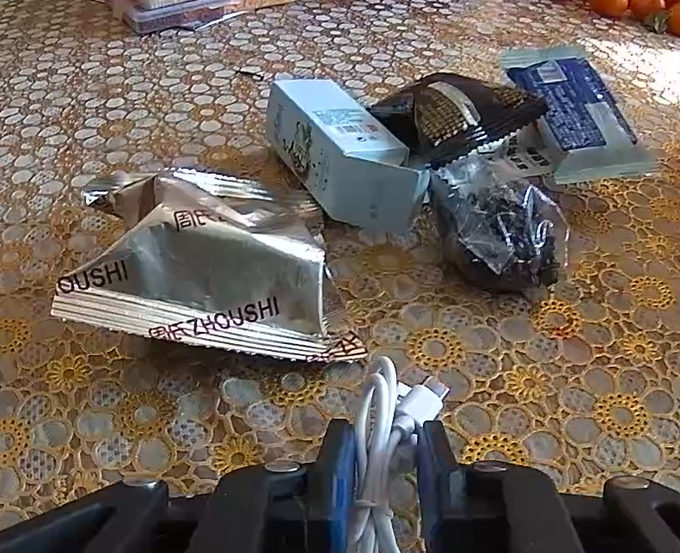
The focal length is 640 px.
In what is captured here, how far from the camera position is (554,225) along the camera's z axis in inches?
8.76

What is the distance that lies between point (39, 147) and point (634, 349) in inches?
11.45

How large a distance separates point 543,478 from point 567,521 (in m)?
0.016

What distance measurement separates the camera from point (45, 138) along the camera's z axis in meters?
0.308

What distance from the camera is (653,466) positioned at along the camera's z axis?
7.01 inches

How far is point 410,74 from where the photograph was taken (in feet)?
1.217

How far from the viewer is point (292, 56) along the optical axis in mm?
385

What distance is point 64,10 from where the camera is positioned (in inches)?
18.00

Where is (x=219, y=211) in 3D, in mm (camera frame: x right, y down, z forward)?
(-39, -21, 207)

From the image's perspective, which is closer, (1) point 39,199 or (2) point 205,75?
(1) point 39,199

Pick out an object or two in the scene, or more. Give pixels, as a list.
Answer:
- white cable (381, 440)

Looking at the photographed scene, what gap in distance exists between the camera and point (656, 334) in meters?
0.219

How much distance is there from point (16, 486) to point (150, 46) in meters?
0.314

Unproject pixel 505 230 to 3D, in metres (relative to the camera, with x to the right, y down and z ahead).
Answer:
(0.057, -0.016, 0.217)

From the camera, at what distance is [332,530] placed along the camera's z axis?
0.097 metres

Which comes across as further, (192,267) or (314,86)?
(314,86)

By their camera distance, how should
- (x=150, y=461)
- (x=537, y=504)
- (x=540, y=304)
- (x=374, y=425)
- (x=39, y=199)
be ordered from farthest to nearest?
1. (x=39, y=199)
2. (x=540, y=304)
3. (x=150, y=461)
4. (x=374, y=425)
5. (x=537, y=504)

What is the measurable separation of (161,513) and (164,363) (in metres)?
0.120
